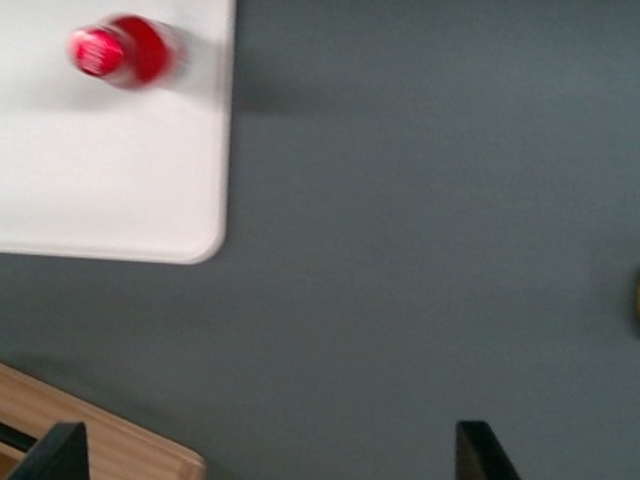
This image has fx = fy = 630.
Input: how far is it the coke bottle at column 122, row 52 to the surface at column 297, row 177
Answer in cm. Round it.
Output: Around 21cm.
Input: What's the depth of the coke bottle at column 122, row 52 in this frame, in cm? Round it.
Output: Around 38cm.
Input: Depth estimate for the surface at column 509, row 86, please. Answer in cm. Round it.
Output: Around 55cm.
